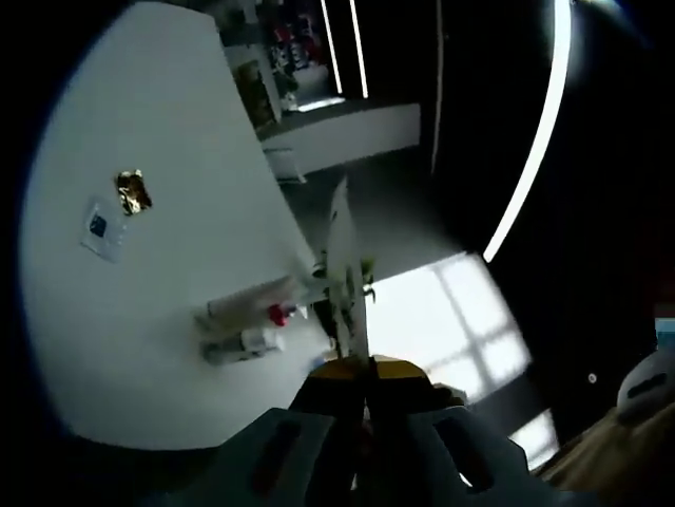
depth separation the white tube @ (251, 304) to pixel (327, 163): 2.47 metres
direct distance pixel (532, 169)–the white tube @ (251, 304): 2.04 metres
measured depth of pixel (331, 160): 2.72 metres
